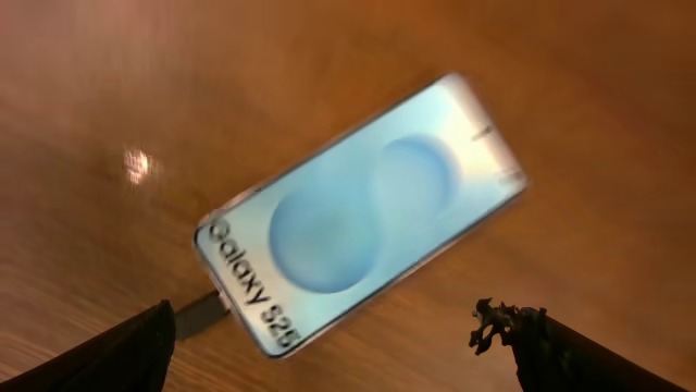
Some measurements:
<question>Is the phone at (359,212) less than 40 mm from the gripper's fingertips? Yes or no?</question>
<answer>No</answer>
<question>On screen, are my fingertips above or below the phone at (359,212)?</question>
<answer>Below</answer>
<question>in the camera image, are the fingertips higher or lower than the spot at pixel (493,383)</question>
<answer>Higher</answer>
